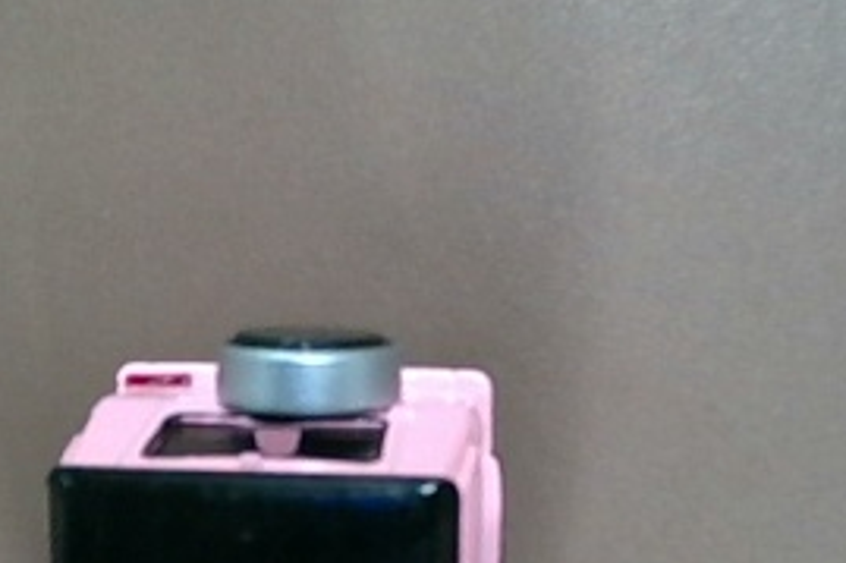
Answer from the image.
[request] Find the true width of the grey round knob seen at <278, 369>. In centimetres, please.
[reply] 1.0 centimetres
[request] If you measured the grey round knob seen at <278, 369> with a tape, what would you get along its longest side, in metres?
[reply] 0.020 metres
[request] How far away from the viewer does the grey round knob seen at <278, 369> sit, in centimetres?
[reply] 13.2 centimetres
